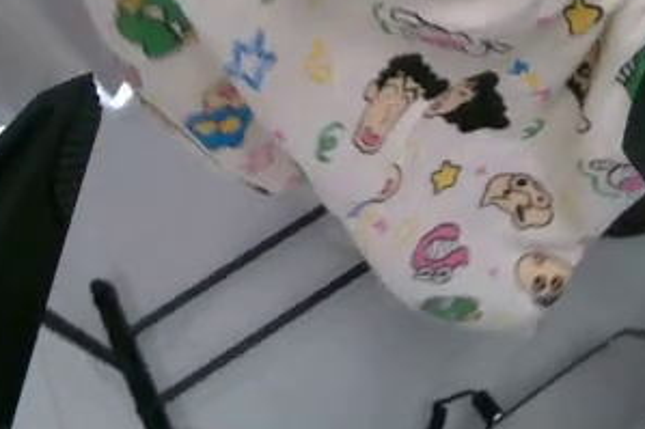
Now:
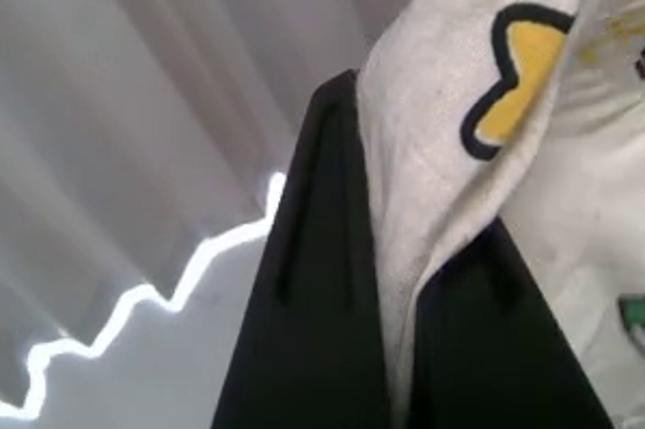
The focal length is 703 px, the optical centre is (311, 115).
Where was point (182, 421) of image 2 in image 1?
[121, 223]
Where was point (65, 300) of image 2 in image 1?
[8, 100]
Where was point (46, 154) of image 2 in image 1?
out of view
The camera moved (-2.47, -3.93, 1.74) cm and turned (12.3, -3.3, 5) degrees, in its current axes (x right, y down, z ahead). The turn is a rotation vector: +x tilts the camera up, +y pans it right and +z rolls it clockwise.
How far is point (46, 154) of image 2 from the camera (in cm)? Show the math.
Same point in image 1: out of view, so can't triangulate
Depth by eye ≈ 102.2 cm
